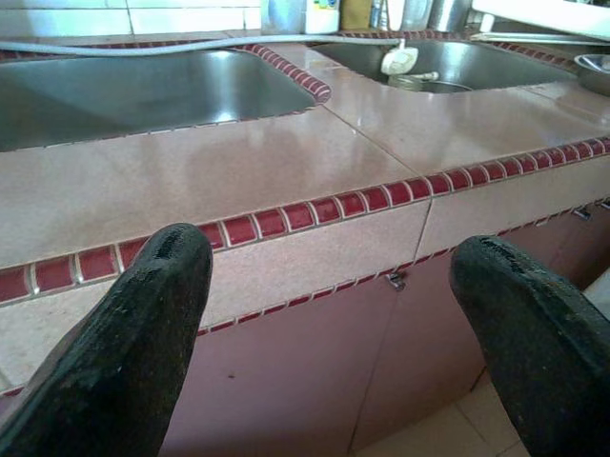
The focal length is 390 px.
Which has the larger depth value, the spot at pixel x=366, y=327 or the spot at pixel x=234, y=55?

the spot at pixel x=234, y=55

which is deeper the spot at pixel x=161, y=235 or the spot at pixel x=327, y=238

the spot at pixel x=327, y=238

is the spot at pixel x=506, y=312 nearer to camera compared to the spot at pixel x=183, y=164
Reply YES or NO.

YES

Judging from the image, how far is the spot at pixel x=77, y=201 from the spot at pixel x=327, y=238 in centimeters?

16.3 cm

How far off is the spot at pixel x=77, y=201 from whoever took this picture in centimeters?

24.4 cm

